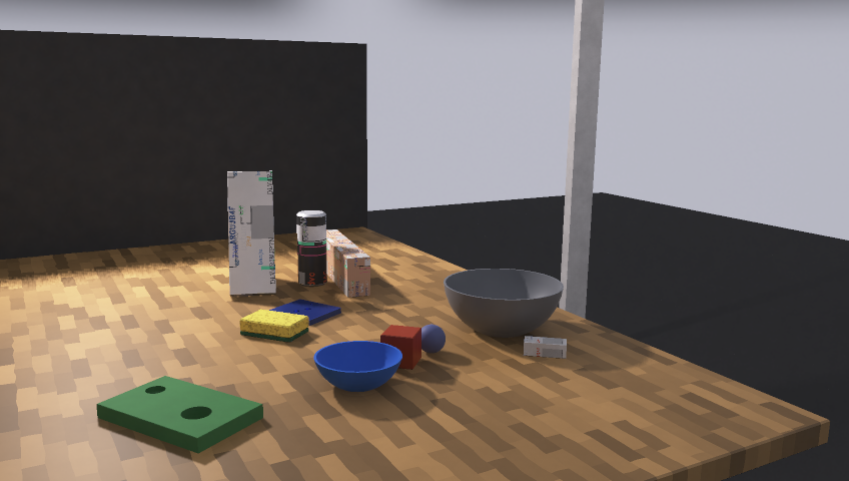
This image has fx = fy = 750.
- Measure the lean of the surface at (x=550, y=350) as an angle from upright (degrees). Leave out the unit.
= 0
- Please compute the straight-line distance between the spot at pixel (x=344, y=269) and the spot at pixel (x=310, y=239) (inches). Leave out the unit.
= 3.5
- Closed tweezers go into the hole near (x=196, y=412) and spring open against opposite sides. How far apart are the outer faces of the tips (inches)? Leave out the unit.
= 1.3
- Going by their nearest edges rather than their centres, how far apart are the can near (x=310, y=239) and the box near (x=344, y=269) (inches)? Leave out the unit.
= 0.5
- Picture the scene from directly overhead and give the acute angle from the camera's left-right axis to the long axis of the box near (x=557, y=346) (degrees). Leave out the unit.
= 10
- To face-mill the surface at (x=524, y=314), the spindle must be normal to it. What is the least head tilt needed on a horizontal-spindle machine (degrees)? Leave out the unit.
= 21
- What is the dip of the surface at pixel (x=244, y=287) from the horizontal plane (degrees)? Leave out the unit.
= 67
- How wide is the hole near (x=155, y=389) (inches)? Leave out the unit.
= 0.9
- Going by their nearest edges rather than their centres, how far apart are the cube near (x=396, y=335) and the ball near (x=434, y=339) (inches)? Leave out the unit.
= 0.3
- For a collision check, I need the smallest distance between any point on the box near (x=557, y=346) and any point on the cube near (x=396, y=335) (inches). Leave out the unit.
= 5.6
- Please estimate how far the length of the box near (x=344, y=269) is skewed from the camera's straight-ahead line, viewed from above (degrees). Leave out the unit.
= 20
